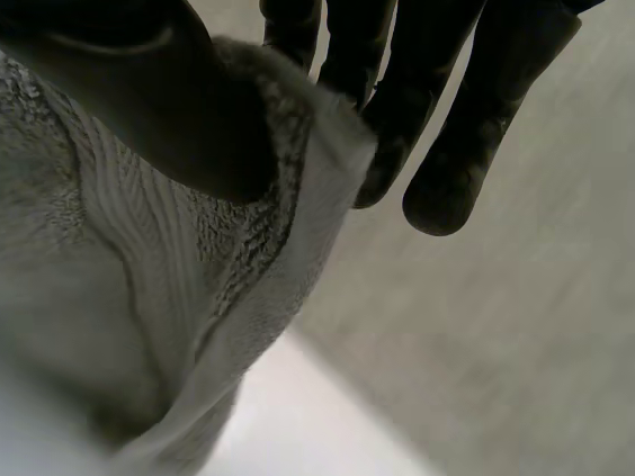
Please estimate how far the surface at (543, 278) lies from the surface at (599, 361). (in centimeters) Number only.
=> 12.1
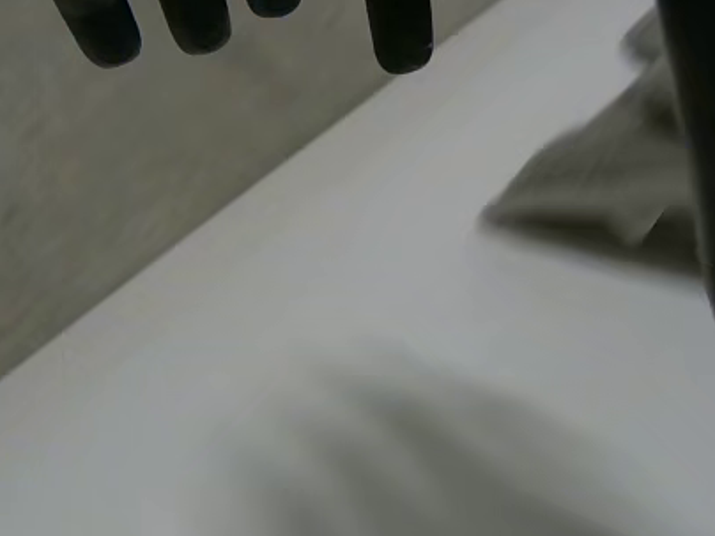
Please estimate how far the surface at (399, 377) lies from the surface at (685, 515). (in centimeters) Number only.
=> 15.6
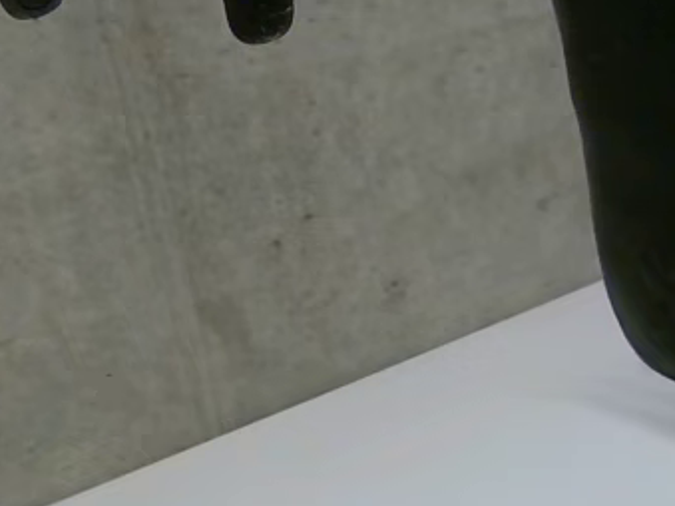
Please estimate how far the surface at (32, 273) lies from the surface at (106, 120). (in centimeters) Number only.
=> 14.0
